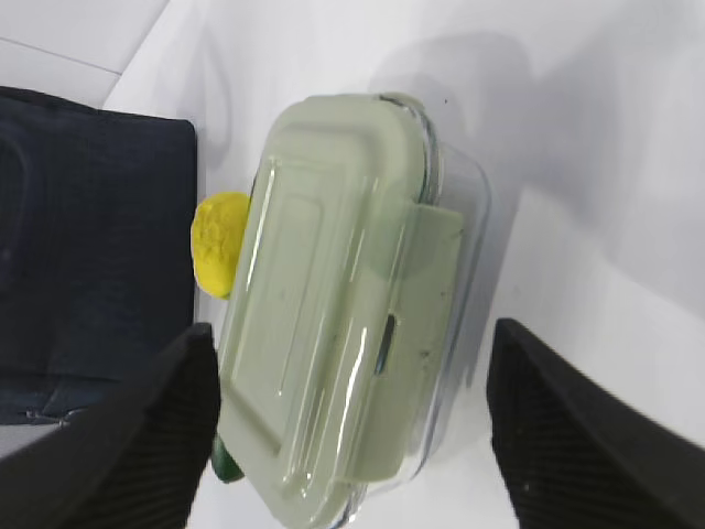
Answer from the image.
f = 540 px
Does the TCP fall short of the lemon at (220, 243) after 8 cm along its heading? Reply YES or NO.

YES

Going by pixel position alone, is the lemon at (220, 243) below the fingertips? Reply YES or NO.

NO

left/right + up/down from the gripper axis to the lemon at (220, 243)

Left 7.0 cm / down 5.3 cm

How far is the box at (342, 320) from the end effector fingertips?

Approx. 4.1 cm

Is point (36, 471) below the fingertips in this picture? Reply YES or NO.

YES

